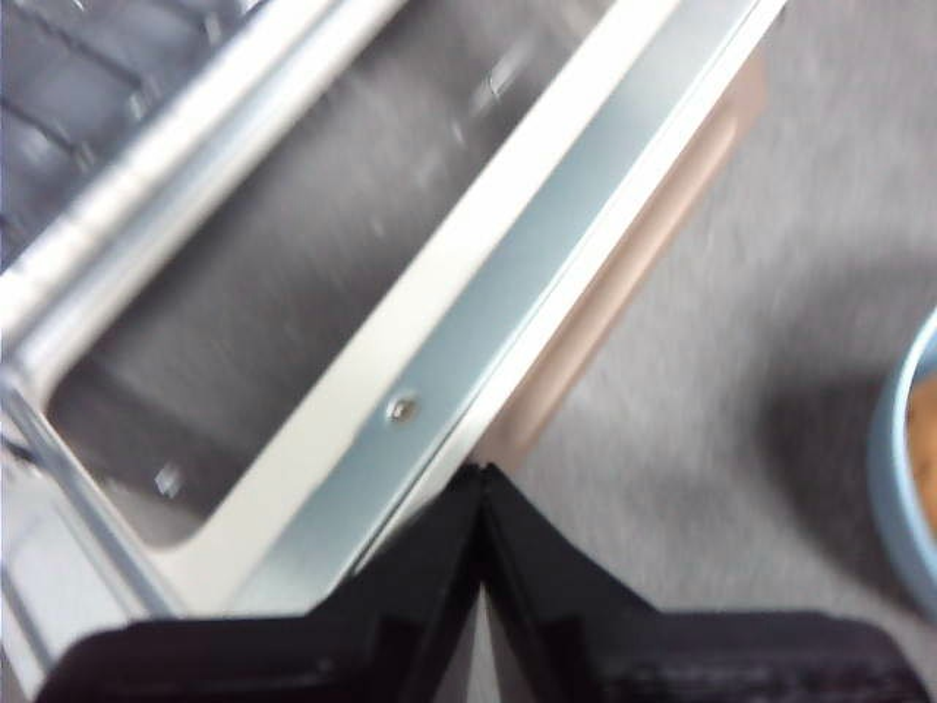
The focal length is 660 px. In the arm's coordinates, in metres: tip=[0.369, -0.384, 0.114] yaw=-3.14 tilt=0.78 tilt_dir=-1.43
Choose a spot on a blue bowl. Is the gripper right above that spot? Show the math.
Blue bowl: pixel (909, 538)
Going straight down, the gripper lands at: (526, 567)
Offset right in the image ≈ 0.108 m
Offset up in the image ≈ 0.004 m
Image right, in the arm's axes = (cos(yaw), sin(yaw)) = (cos(-3.14), sin(-3.14)) = (-1.000, -0.002)
Image up, in the arm's axes = (-sin(yaw), cos(yaw)) = (0.002, -1.000)
Move = offset right · image right + offset up · image up = 0.108 · (-1.000, -0.002) + 0.004 · (0.002, -1.000) = (-0.108, -0.004) m
New position = tip + move = (0.369, -0.384) + (-0.108, -0.004) = (0.261, -0.388) m
Length of the move = √((-0.108)² + (-0.004)²) = 0.108 m
Lined up (within 0.02 m)? 0.108 ≥ 0.02, so no
